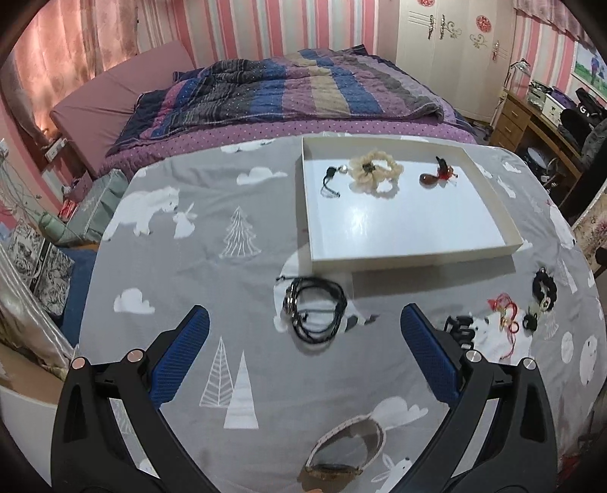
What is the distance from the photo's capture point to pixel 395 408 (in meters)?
0.17

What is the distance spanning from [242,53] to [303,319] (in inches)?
116.56

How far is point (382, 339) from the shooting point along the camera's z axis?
0.22 meters

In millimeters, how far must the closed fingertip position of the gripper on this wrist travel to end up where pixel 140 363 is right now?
92

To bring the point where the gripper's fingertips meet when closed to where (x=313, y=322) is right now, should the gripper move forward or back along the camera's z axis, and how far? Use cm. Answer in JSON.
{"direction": "forward", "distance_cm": 10.2}

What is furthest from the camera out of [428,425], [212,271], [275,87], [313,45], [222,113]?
[313,45]

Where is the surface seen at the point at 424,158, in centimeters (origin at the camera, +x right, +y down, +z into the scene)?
(23.0, -15.8, 38.3)

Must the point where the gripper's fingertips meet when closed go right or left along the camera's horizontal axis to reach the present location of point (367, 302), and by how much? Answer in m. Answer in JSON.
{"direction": "right", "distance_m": 0.070}

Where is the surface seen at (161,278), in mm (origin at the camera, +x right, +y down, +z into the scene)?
(-183, 47, 262)

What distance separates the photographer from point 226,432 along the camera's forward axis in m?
0.16

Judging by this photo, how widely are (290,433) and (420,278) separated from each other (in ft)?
0.73

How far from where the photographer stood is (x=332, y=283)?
255mm

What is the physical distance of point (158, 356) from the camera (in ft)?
0.22

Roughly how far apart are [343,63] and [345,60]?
0.16m

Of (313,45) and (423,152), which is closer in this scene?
(423,152)

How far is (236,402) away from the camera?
18.4 centimetres

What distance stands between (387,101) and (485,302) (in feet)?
3.76

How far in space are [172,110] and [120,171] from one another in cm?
51.5

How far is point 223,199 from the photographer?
335 mm

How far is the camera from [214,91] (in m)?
1.25

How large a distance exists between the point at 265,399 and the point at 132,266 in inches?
9.98

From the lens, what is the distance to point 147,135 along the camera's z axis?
1.01 metres

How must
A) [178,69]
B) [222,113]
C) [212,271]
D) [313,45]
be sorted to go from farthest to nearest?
[313,45] > [178,69] > [222,113] > [212,271]

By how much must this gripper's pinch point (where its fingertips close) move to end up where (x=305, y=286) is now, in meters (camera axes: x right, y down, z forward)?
(0.003, 0.014, 0.123)

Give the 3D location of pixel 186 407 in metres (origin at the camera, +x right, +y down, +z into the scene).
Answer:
(-0.121, 0.172, 0.175)

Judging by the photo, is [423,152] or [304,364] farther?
[423,152]
